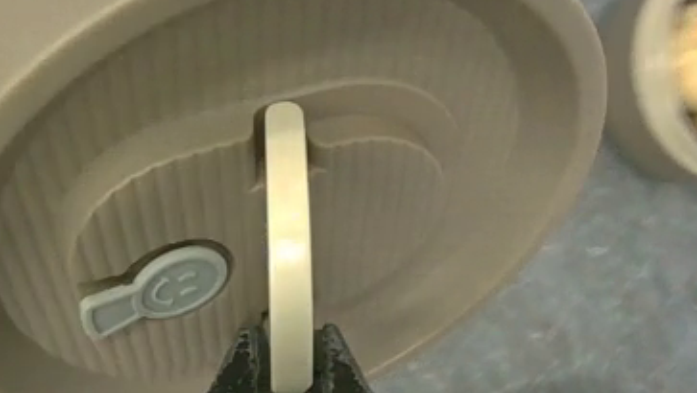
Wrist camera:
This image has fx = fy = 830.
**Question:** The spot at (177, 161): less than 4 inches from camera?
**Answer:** No.

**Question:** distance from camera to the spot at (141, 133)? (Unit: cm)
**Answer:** 12.5 centimetres.

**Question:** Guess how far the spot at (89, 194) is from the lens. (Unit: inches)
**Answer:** 5.1 inches.

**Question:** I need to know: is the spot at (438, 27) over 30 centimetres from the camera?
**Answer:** No.

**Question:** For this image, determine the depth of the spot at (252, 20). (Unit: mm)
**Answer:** 114 millimetres.

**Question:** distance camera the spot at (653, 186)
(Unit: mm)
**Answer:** 472 millimetres.

